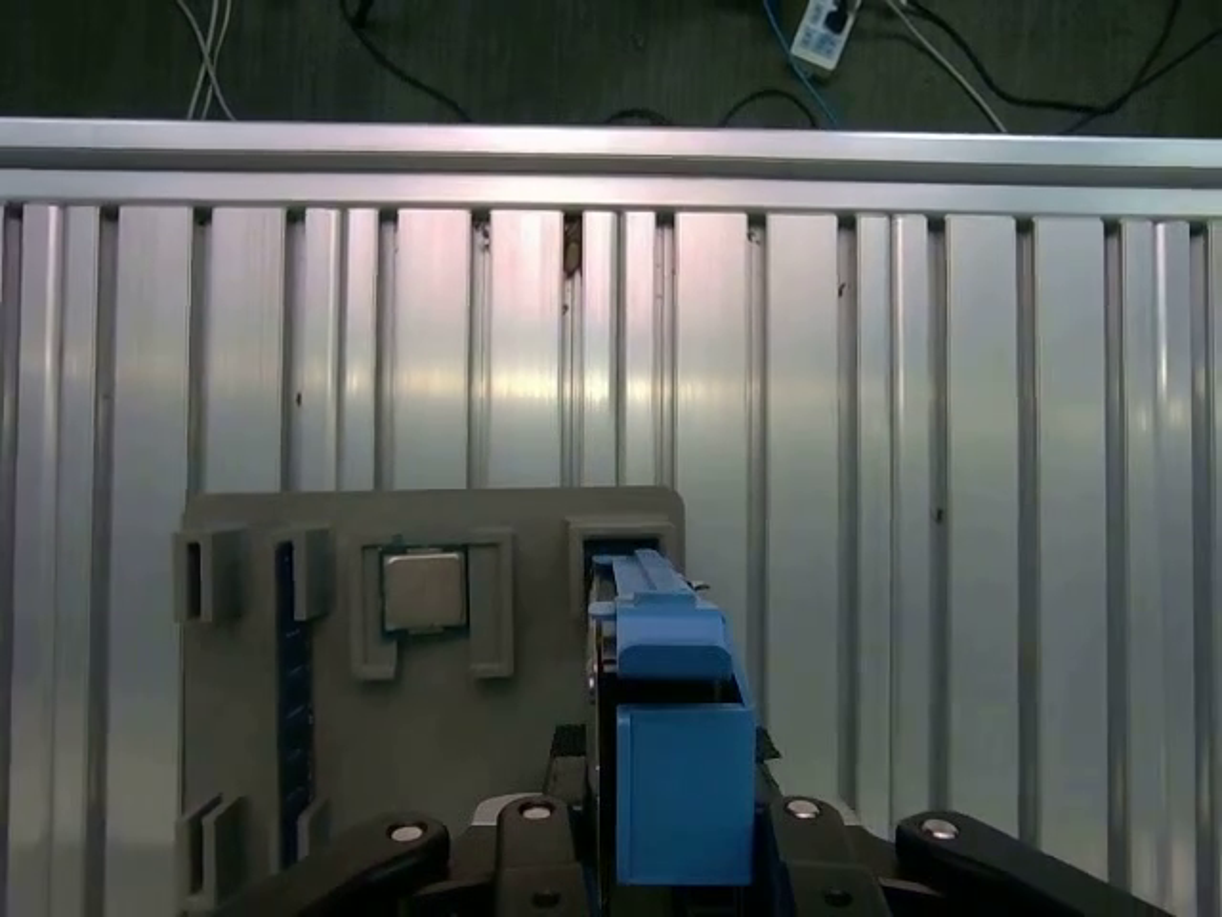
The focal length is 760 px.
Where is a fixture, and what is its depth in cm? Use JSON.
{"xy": [239, 725], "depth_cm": 31.2}
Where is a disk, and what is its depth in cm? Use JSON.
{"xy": [671, 736], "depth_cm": 11.4}
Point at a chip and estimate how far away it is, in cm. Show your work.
Position in the image: (424, 591)
Edge pixels: (424, 549), (424, 633)
Size in the image = 633 - 549 = 84 px
True size ≈ 3.4 cm
Distance = focal length * true size / size in the image = 760 * 3.4 / 84 = 30.8 cm
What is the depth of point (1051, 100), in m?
1.22
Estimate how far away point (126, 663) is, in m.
0.32
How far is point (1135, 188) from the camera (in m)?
0.34
